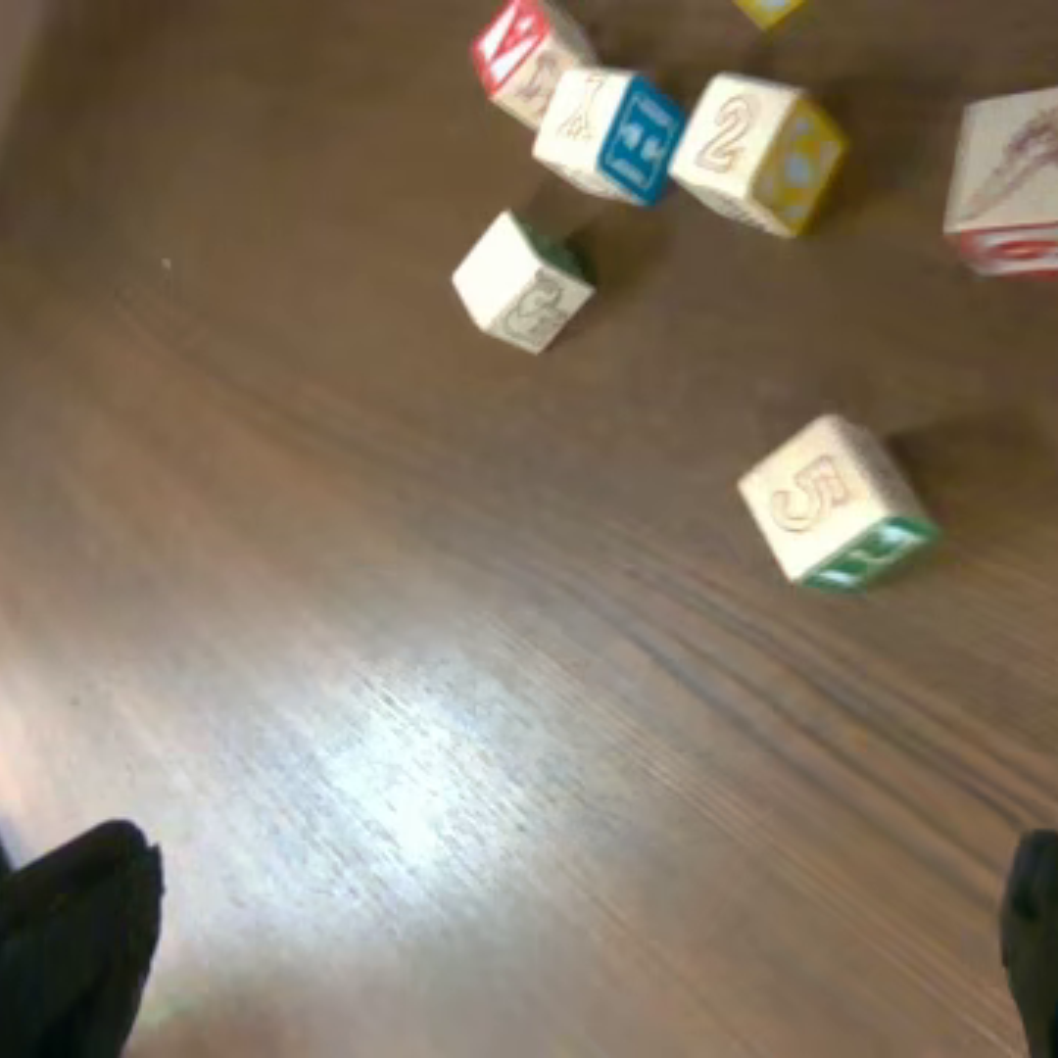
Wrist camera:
Operator: If the picture were mirrored vertically, on which side of the blue-printed cube @ (x=606, y=142) would the pale end block @ (x=830, y=498) show up, right or left?
Robot: Right
Operator: Claim one: the blue-printed cube @ (x=606, y=142) sits left of the pale end block @ (x=830, y=498). Claim two: the blue-printed cube @ (x=606, y=142) sits right of the pale end block @ (x=830, y=498). Which claim is false, the first claim or the second claim?
Robot: The second claim
